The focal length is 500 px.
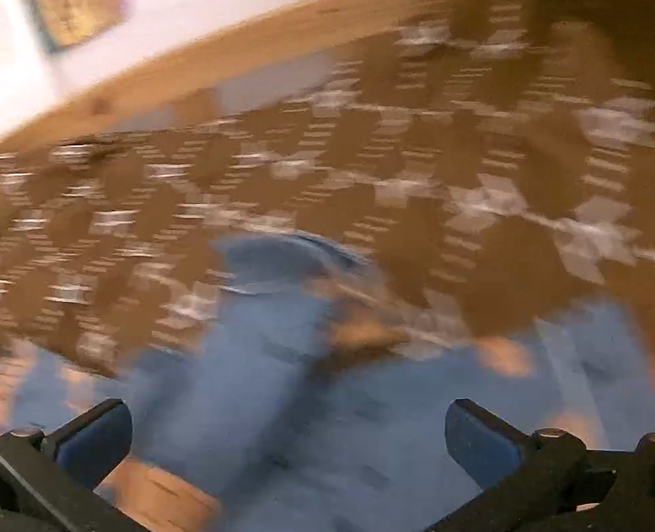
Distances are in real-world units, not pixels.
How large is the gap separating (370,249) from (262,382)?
9.4cm

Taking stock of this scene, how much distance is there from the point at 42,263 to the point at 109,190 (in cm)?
10.3

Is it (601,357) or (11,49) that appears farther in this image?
(11,49)

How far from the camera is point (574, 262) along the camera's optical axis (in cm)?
20.4

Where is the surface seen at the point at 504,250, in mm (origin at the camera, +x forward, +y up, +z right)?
(227, 8, 83)

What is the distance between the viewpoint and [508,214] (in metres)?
0.231

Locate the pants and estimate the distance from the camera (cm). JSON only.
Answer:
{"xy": [270, 356], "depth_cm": 24.9}

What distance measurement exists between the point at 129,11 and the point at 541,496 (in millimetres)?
622

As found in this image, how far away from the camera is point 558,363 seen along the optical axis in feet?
0.627

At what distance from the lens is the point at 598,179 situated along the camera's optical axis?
0.197m

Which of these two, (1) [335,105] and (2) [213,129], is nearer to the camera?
(1) [335,105]

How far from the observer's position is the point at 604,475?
7.4 centimetres

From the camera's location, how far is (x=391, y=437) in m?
0.215

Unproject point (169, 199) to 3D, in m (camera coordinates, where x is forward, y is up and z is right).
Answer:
(0.455, 0.064, -0.148)

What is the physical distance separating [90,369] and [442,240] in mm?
254

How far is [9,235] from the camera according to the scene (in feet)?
1.468

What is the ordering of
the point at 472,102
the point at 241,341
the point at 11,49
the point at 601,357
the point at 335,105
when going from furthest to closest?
1. the point at 11,49
2. the point at 335,105
3. the point at 472,102
4. the point at 241,341
5. the point at 601,357

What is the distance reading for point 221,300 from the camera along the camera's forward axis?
296 millimetres
